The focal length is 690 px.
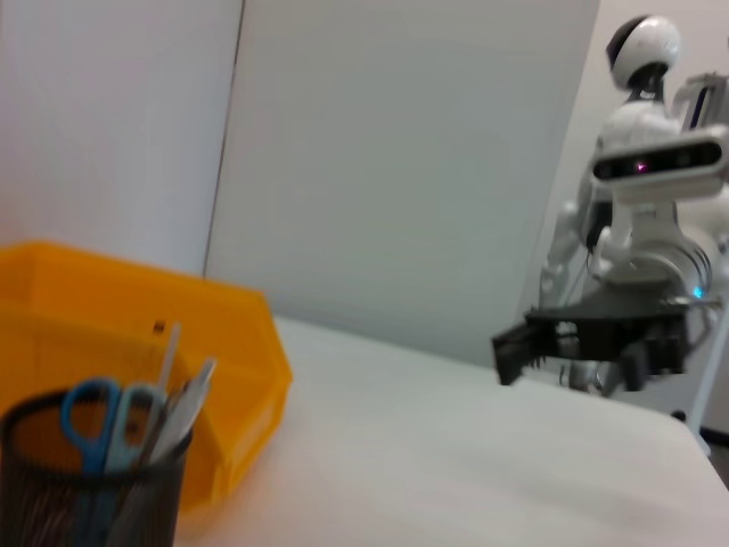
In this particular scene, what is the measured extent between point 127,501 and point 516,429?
1.483 feet

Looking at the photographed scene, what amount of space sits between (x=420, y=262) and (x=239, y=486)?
44.3 centimetres

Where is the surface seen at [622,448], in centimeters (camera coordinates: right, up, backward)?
(25.4, -16.4, -66.9)

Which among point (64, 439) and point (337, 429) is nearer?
point (64, 439)

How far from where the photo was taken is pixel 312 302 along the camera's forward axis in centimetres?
89.1

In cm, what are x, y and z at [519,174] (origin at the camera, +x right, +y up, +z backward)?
(19.3, 12.0, -82.1)

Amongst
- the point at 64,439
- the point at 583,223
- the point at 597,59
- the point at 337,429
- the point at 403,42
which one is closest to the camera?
the point at 64,439

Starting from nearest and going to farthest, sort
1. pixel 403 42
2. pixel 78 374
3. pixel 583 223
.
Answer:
1. pixel 78 374
2. pixel 403 42
3. pixel 583 223

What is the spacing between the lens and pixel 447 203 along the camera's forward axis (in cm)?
83.8

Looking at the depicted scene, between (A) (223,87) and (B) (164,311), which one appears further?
(A) (223,87)

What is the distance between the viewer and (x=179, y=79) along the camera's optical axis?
700mm

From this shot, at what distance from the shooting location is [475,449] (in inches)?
23.70

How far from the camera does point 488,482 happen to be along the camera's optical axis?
549mm

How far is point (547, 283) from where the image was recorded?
2.392m

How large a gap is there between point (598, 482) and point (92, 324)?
16.86 inches

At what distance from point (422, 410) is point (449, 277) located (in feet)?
0.793

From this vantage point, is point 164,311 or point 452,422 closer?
point 164,311

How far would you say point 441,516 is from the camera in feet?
1.602

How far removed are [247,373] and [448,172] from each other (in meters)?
0.415

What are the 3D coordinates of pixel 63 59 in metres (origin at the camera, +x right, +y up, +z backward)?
(-0.216, 0.160, -0.515)

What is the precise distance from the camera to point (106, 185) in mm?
619

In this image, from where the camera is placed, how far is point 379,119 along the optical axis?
0.821 meters

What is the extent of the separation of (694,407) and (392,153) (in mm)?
1666
